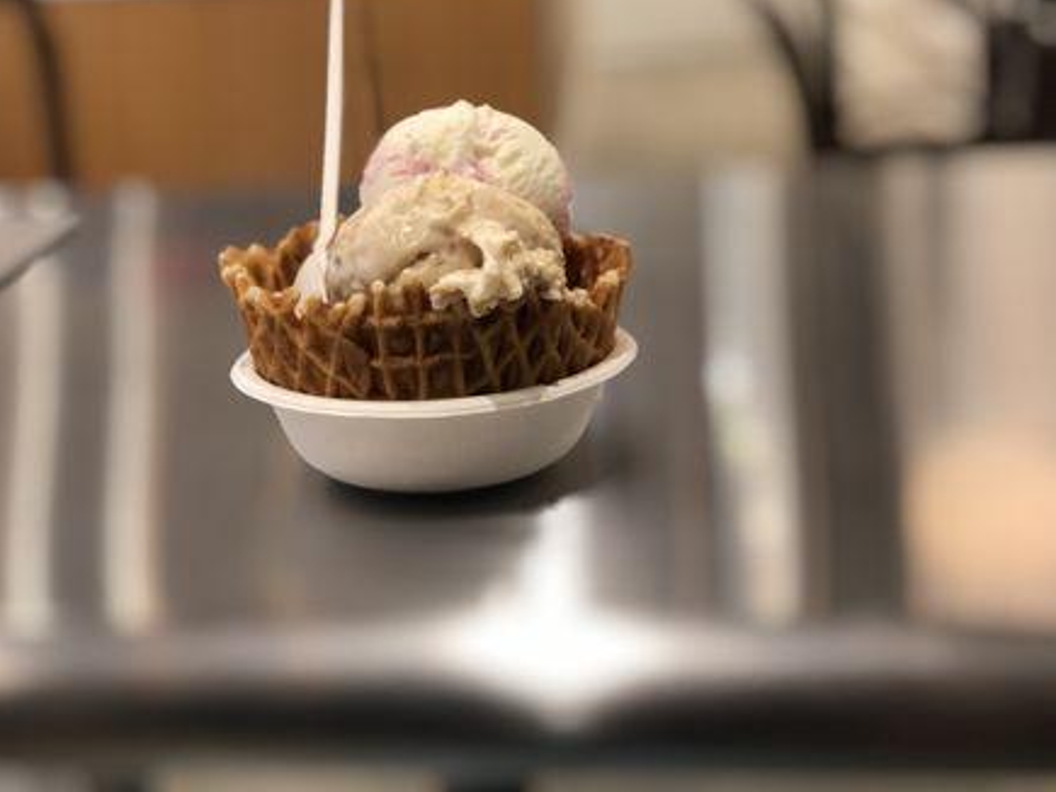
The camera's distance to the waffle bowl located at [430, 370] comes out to 29.1 inches.
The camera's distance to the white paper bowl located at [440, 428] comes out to 29.0 inches.
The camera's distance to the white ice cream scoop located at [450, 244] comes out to 29.4 inches.
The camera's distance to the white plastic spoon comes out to 31.7 inches.
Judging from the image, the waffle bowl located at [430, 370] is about 4.7 inches long.
